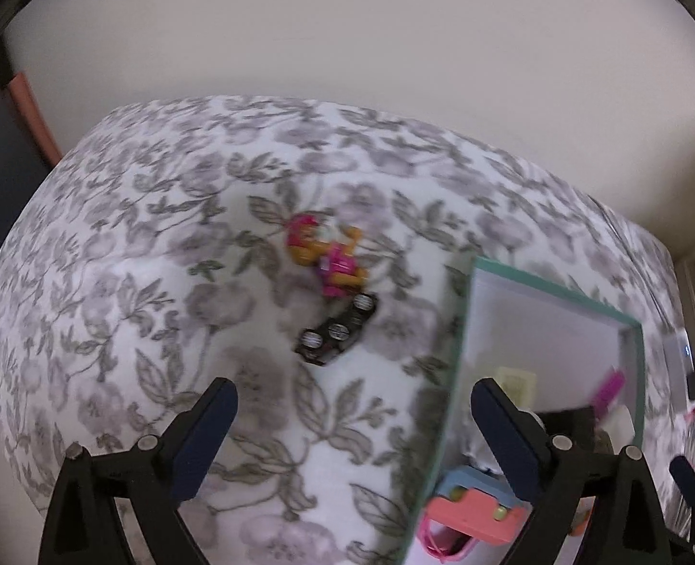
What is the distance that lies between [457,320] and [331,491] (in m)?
0.169

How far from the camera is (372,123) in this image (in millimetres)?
365

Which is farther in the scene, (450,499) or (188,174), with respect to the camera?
(188,174)

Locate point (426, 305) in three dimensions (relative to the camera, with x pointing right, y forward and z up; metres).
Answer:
(0.067, 0.242, -0.019)

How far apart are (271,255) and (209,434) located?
19.7 cm

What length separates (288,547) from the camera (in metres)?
0.148

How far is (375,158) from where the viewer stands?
32.7 cm

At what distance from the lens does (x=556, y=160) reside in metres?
0.334

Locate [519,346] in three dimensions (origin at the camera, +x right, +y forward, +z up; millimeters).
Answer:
(150, 222, -54)

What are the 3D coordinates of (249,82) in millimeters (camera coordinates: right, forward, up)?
(-172, 410, 353)

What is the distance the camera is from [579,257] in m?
0.273

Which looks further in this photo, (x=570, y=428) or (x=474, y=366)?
(x=474, y=366)

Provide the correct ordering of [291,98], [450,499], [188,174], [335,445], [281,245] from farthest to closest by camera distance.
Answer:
[291,98], [188,174], [281,245], [335,445], [450,499]

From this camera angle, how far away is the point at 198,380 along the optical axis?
208 mm

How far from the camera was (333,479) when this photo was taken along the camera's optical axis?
0.177 m

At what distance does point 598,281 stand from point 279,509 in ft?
1.317

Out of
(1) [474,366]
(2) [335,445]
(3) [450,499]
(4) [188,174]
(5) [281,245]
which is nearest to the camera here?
(3) [450,499]

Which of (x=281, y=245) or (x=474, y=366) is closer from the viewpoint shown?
(x=474, y=366)

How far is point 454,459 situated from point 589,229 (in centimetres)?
34.2

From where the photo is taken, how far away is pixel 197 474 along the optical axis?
0.225 ft

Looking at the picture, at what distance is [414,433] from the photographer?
0.194m

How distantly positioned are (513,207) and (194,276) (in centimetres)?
35.2

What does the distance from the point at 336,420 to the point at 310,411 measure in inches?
0.81
